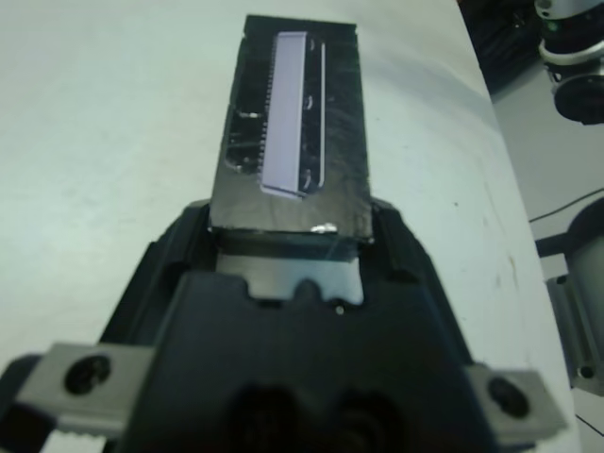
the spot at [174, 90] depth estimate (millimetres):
161
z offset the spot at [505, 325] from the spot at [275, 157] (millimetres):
86
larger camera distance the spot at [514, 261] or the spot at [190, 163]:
spot at [514, 261]
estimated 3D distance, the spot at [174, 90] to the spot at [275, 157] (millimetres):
102
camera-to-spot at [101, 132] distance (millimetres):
131
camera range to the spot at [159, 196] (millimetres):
132
